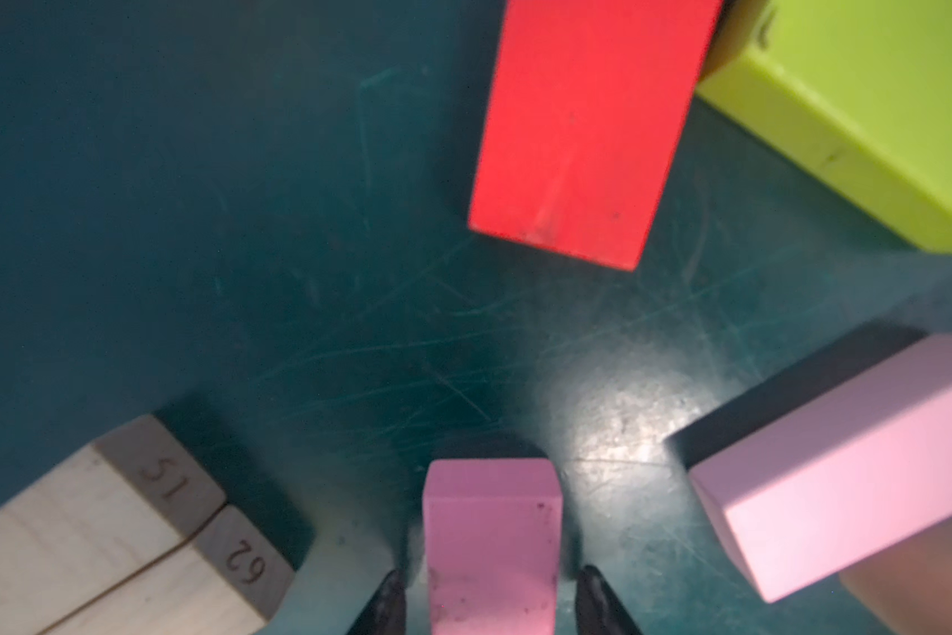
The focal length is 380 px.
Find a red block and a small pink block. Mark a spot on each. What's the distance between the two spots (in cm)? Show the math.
Red block: at (582, 127), depth ≈ 5.7 cm
Small pink block: at (493, 540), depth ≈ 7.8 cm
Offset across the image ≈ 6.9 cm
Depth offset = 7.8 - 5.7 = 2.1 cm
Distance = √(offset across the image² + depth offset²) = √(6.9² + 2.1²) = 7.2 cm
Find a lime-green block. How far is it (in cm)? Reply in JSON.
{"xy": [879, 115], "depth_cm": 5.9}
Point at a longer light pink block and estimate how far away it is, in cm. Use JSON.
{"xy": [867, 459], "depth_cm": 7.6}
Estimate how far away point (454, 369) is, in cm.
8.4
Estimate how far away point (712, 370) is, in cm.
8.5
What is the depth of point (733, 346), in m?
0.083
